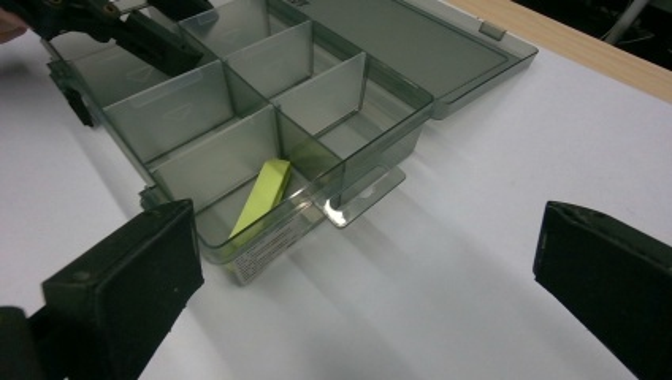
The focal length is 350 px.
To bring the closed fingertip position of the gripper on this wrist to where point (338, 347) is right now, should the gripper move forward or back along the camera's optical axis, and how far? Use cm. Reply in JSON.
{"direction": "forward", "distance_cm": 3.1}

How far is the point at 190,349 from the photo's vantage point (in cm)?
14.1

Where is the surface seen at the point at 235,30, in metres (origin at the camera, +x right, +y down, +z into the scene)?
(-0.069, -0.109, 0.236)

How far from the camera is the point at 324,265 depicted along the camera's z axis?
164 millimetres

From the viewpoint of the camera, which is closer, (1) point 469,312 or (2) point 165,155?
(1) point 469,312

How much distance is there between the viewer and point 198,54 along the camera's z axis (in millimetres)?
198

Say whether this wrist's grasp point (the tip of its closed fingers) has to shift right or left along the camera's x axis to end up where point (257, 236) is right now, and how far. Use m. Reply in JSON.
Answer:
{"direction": "left", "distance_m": 0.038}

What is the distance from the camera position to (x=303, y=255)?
16.6 centimetres

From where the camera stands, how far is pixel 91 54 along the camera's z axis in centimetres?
18.5

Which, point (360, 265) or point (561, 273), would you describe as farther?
point (360, 265)

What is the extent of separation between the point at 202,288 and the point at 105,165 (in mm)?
98

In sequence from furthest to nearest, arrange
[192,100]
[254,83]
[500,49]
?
[500,49] → [254,83] → [192,100]

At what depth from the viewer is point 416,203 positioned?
18.7cm

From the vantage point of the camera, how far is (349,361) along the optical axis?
0.460 feet

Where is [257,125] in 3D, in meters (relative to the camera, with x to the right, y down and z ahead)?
(-0.037, -0.030, 0.165)

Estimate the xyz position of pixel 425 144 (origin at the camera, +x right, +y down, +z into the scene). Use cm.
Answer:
(5.5, -2.7, 21.2)

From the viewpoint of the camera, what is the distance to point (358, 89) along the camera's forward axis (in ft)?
0.686

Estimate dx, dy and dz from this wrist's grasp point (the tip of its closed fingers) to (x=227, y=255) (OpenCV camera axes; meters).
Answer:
(-0.048, 0.017, 0.012)

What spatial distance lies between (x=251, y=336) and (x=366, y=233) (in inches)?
2.82

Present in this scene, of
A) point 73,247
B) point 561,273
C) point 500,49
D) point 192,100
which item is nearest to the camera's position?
point 561,273

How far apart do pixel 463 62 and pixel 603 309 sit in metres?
0.229

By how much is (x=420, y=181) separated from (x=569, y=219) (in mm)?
117

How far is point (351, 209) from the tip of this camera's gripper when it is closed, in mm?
31

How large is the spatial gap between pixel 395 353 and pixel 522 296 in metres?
0.066

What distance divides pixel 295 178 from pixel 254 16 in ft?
0.424

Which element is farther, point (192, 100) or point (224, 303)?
point (192, 100)

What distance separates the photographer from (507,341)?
0.147m
